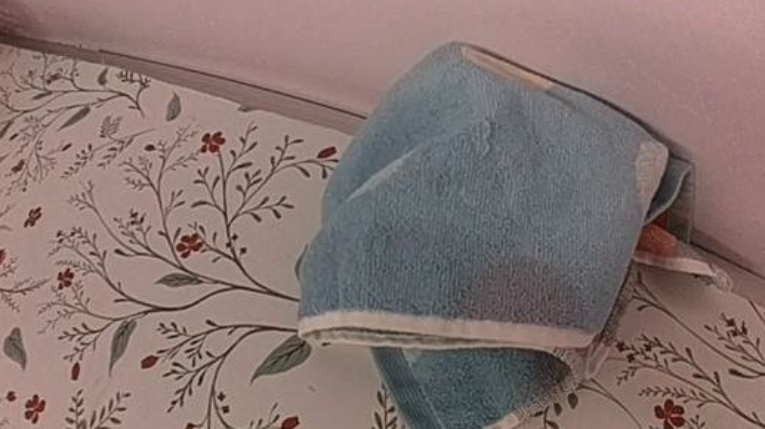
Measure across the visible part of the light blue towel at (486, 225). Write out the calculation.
True size ≈ 15.5 cm
Edge pixels: (401, 412), (553, 83)
Size in the image = sqrt((553 - 401)^2 + (412 - 83)^2) = 362 px
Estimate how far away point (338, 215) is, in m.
0.191
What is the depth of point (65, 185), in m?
0.291
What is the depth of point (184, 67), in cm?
33.8
